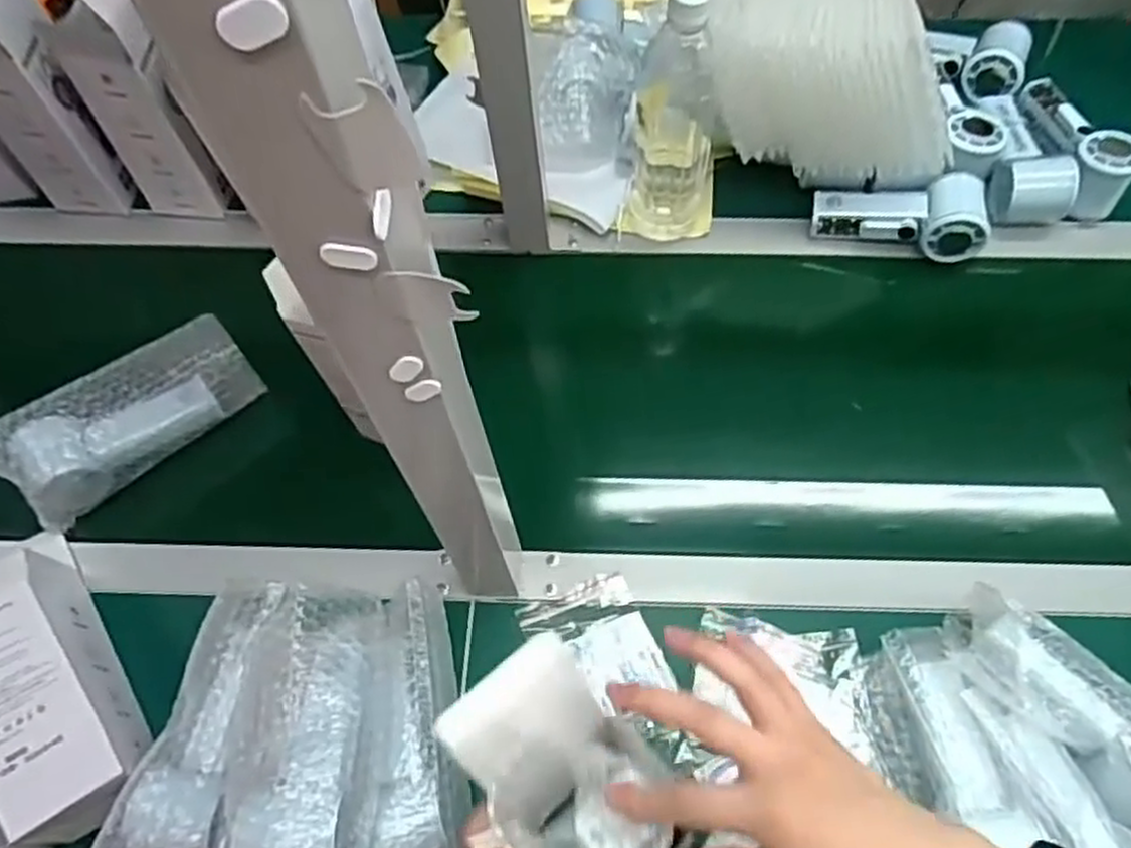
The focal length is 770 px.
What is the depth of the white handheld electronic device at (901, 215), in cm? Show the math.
Edge pixels: (812, 235), (988, 212)
Physical size ≈ 16.4 cm
Apparent size = √((988 - 812)² + (235 - 212)²) = 177 px
Depth = focal length · physical size / apparent size = 770 · 16.4 / 177 = 71.3 cm
